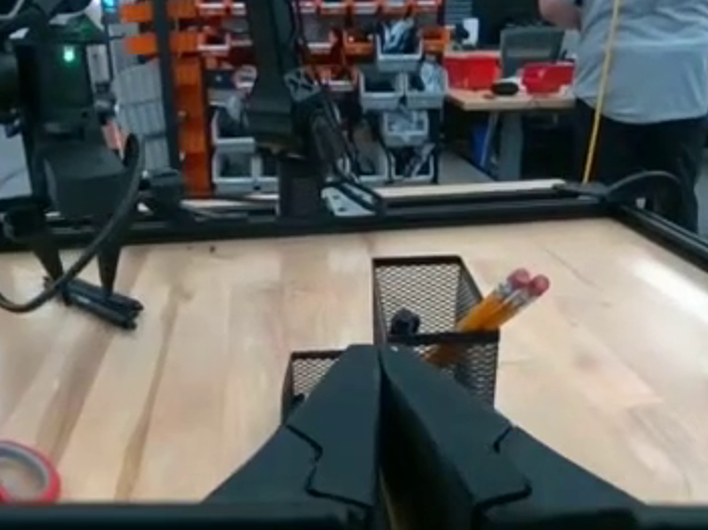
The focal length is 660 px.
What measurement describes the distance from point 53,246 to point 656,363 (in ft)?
1.471

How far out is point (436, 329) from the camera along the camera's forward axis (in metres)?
0.391

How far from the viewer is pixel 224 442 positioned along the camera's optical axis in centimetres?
38.4

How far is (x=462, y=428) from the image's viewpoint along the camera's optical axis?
0.074m

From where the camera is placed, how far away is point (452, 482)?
64 millimetres

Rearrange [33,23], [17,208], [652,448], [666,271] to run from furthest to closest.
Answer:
[666,271], [17,208], [33,23], [652,448]

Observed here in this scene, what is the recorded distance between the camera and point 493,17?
3674 mm

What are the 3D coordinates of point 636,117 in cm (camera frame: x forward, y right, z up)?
(158.1, 66.4, 34.9)

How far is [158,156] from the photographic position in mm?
2290

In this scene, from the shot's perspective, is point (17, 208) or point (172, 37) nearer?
point (17, 208)

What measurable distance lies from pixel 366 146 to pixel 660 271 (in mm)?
1663

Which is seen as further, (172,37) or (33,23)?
(172,37)

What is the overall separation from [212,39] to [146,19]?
0.937 feet

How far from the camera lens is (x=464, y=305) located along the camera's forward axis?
1.230ft

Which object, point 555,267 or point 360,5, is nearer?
point 555,267

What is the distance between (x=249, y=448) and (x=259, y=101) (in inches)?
16.25

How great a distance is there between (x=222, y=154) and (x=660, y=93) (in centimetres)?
130.8

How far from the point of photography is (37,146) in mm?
450

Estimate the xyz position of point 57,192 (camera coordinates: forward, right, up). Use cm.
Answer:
(42.9, -20.2, 4.9)

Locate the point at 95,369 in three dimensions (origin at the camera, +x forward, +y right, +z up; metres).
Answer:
(0.459, -0.186, -0.075)

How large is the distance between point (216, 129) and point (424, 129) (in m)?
0.698

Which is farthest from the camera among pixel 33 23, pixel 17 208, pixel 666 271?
pixel 666 271

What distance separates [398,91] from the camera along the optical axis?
2105mm
